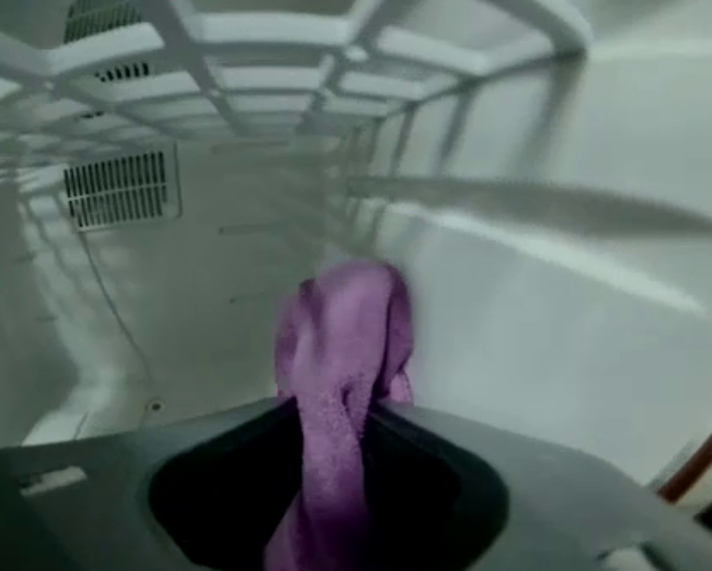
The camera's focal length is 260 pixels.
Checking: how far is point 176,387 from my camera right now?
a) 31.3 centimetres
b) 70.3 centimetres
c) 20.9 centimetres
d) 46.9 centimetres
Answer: c
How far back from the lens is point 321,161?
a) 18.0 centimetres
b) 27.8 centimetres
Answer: a
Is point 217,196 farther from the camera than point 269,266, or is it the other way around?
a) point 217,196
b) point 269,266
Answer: b
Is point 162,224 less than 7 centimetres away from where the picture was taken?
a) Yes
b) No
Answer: b
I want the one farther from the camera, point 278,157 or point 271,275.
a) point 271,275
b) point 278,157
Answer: a
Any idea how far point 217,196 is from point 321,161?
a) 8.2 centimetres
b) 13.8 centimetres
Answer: a
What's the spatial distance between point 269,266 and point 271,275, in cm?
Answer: 0.7 centimetres
